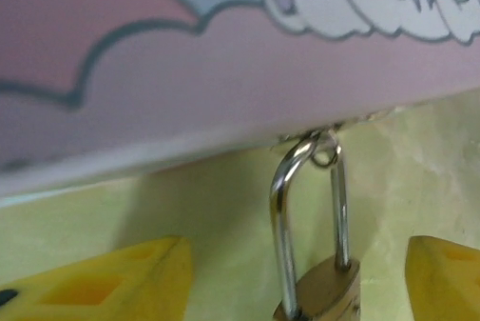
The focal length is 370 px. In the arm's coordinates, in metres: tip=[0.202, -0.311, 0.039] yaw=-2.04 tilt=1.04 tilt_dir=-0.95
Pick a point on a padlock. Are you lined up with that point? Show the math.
Padlock: at (317, 310)
Where the gripper would land, going straight down: (245, 235)
Error right in the image ~ 0.011 m
Error up in the image ~ -0.019 m
Image right, in the arm's axes = (cos(yaw), sin(yaw)) = (cos(-2.04), sin(-2.04)) = (-0.452, -0.892)
Image up, in the arm's axes = (-sin(yaw), cos(yaw)) = (0.892, -0.452)
Move = error right * image right + error up * image up = 0.011 * (-0.452, -0.892) + (-0.019) * (0.892, -0.452) = (-0.022, -0.001) m
Goal = tip + move = (0.202, -0.311) + (-0.022, -0.001) = (0.180, -0.312) m
Distance to move = sqrt((-0.022)**2 + (-0.001)**2) = 0.022 m
Lined up (within 0.02 m)? 0.022 >= 0.02, so no
